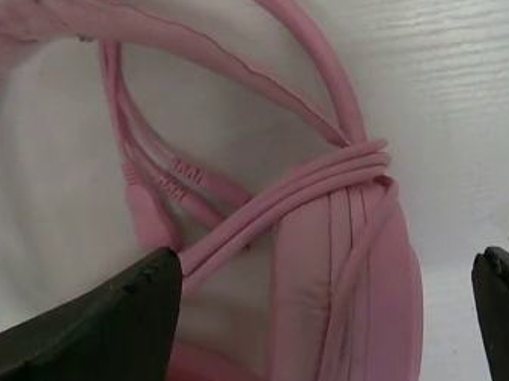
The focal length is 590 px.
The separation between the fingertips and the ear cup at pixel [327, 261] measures two centimetres.
